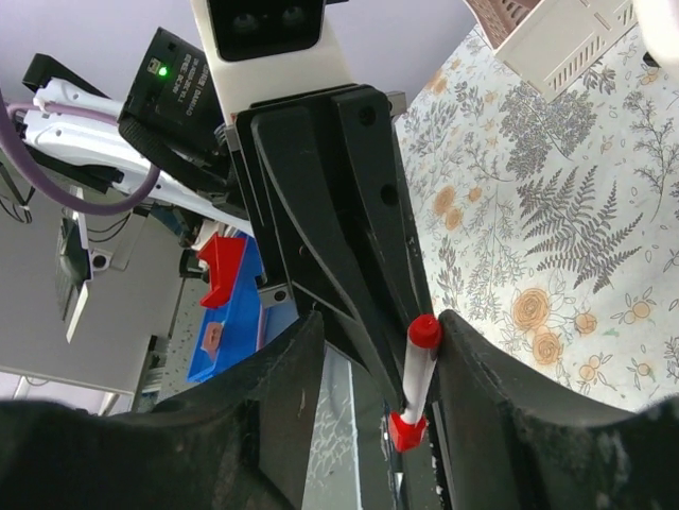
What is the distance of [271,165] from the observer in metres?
0.173

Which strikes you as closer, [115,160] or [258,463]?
[258,463]

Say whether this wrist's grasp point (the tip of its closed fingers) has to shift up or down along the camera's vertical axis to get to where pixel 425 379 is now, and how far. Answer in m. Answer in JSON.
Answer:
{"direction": "down", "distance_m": 0.021}

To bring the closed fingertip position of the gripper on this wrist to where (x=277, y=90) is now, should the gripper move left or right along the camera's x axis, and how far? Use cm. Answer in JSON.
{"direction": "left", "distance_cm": 3.8}

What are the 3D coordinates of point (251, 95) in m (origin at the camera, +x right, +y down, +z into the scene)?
(-0.034, -0.064, 0.187)

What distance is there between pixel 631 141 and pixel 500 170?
0.150 metres

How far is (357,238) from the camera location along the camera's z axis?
18.4 centimetres

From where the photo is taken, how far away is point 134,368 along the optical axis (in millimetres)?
2293

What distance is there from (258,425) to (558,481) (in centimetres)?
4.2

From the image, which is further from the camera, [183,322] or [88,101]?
[183,322]

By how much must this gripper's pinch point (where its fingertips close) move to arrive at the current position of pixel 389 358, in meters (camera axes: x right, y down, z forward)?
(0.006, 0.018, 0.020)

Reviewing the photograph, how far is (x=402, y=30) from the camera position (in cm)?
72.3

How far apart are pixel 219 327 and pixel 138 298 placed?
1620 mm

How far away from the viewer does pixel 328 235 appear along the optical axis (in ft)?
0.575

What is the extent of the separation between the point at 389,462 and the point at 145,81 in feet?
1.374

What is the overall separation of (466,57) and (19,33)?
2.218ft

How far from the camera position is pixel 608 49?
0.423 metres

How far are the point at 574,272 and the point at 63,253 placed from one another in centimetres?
77.0

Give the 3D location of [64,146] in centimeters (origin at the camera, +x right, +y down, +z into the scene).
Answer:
(-22.9, -9.1, 40.5)

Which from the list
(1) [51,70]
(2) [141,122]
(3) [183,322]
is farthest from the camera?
(3) [183,322]

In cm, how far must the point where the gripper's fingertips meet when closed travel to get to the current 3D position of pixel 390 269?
3.1

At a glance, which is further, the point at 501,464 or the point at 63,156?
the point at 63,156

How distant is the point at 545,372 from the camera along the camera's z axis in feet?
1.183

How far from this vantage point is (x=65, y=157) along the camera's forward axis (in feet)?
1.410

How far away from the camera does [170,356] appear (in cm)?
236.7

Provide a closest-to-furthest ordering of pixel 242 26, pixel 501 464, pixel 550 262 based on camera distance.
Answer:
1. pixel 501 464
2. pixel 242 26
3. pixel 550 262

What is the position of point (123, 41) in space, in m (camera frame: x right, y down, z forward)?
(-0.332, -0.330, 0.743)
